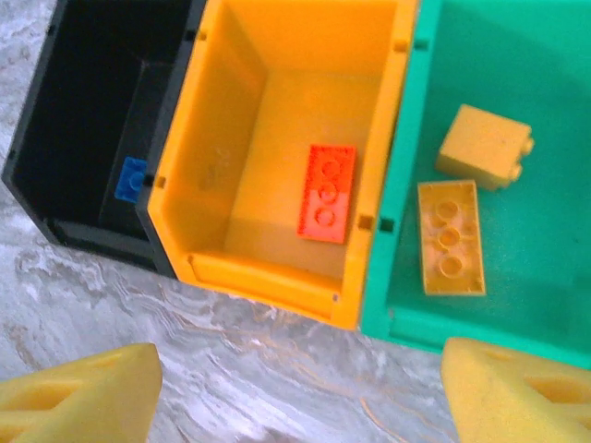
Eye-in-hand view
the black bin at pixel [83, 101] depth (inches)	10.5
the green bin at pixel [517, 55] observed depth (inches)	7.7
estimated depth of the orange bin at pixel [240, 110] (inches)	9.7
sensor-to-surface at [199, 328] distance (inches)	10.4
